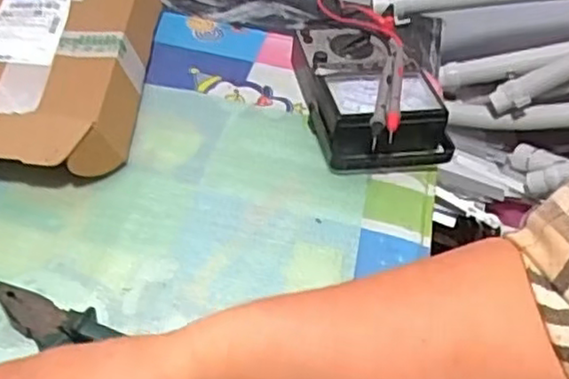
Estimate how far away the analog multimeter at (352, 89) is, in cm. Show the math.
Edges: (304, 101), (443, 101)
Physical size ≈ 14.0 cm
Size in pixels = 443 − 304 = 139 px
Focal length ≈ 690 px
Distance from the camera = focal length × physical size ÷ size in pixels = 690 × 14.0 ÷ 139 = 69.5 cm
